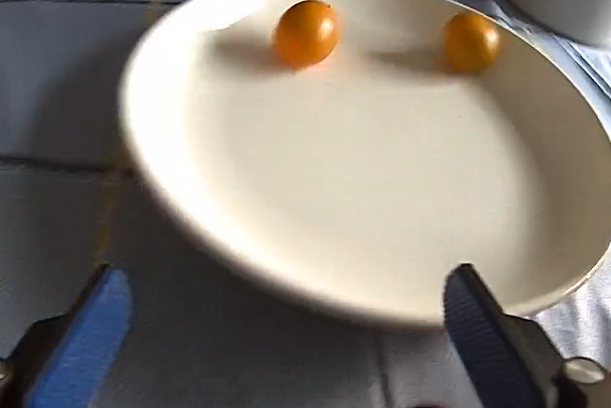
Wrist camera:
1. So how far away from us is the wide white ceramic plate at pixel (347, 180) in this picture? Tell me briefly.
Estimated at 231 millimetres.
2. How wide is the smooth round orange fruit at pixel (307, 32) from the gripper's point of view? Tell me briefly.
roughly 38 millimetres
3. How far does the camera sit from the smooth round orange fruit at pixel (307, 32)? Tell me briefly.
About 273 millimetres from the camera.
